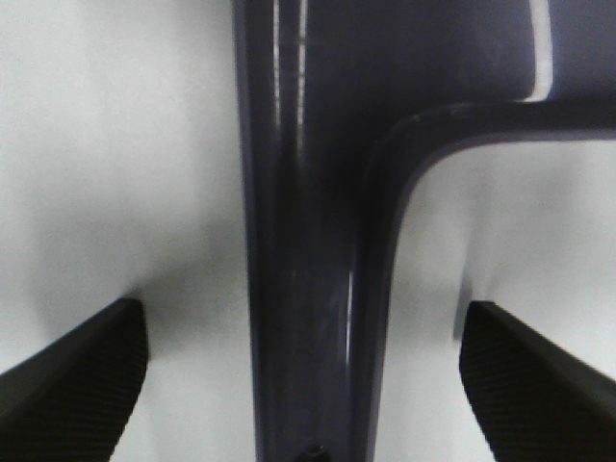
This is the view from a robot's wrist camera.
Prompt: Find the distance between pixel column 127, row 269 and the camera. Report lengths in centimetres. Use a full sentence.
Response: Seen from the camera, pixel column 127, row 269 lies at a depth of 12.3 cm.

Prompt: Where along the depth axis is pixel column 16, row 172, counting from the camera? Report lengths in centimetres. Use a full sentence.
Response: The distance between the lens and pixel column 16, row 172 is 11.1 cm.

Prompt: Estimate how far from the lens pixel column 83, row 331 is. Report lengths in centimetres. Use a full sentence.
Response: The range from the camera to pixel column 83, row 331 is 9.7 cm.

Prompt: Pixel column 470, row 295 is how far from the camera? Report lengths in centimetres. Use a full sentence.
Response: The camera sees pixel column 470, row 295 at a depth of 13.3 cm.

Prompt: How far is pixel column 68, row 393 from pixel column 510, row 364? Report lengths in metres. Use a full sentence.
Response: The distance of pixel column 68, row 393 from pixel column 510, row 364 is about 0.084 m.

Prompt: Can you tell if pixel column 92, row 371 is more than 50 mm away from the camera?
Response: yes

